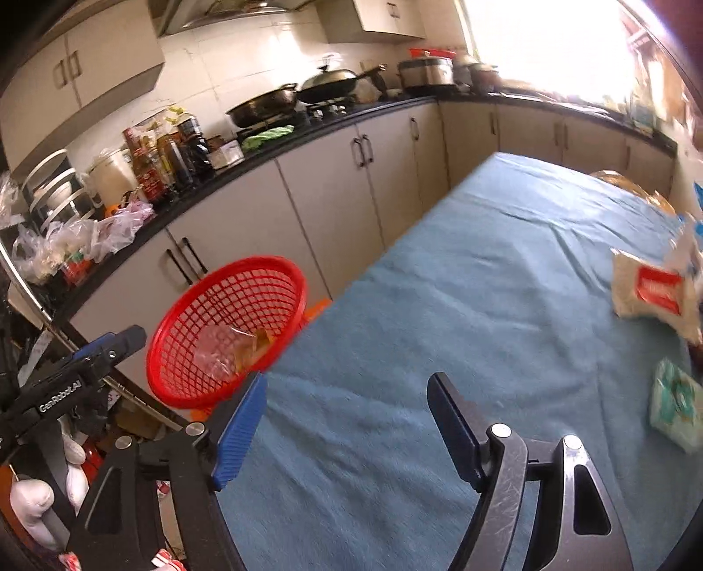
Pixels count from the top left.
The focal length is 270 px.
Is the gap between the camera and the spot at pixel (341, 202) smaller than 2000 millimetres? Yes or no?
Yes.
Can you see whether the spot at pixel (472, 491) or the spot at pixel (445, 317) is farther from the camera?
spot at pixel (445, 317)
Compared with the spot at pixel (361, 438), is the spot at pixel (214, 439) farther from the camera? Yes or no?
No.
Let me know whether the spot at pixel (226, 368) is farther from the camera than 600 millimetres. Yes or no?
No.
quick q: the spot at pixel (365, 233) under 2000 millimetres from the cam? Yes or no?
Yes.
